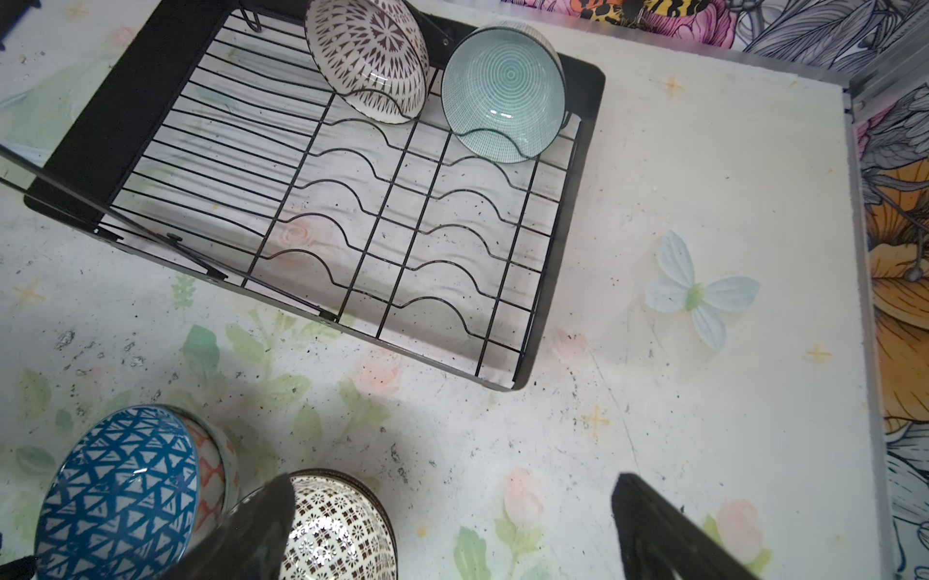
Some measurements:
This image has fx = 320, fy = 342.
the depth move for the orange-lattice bowl at column 216, row 467 to reach the white patterned bowl at column 367, row 54, relative to the camera, is farther
Toward the white patterned bowl at column 367, row 54, the orange-lattice bowl at column 216, row 467 must move in the image in this vertical direction: up.
The orange-lattice bowl at column 216, row 467, compared to the mint bowl at column 502, row 91, appears on the left side in the image.
To reach the orange-lattice bowl at column 216, row 467, the white patterned bowl at column 367, row 54 would have to move horizontally in the image, toward the left.
In image terms, the vertical direction the mint bowl at column 502, row 91 must move to reach the orange-lattice bowl at column 216, row 467 is down.
